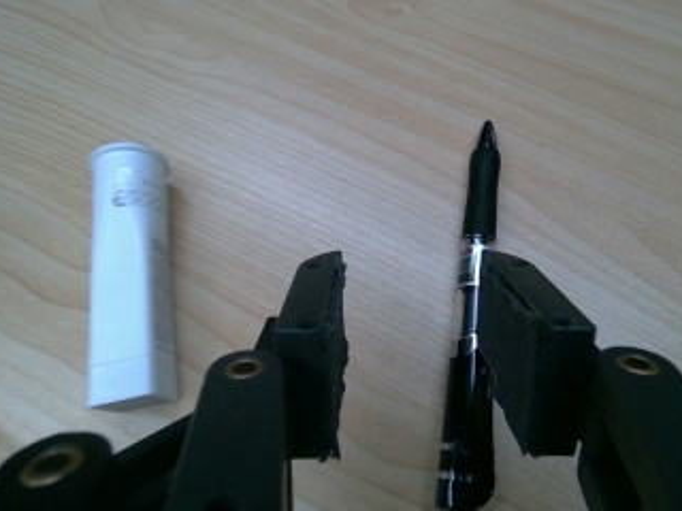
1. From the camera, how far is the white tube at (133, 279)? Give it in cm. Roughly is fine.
~15 cm
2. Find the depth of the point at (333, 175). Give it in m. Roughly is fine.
~0.18 m
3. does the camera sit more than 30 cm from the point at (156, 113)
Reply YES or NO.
NO
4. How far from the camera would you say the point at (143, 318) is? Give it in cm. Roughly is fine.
~14 cm
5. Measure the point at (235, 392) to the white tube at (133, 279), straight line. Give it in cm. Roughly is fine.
~10 cm
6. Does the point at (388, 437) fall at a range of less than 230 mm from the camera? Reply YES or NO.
YES
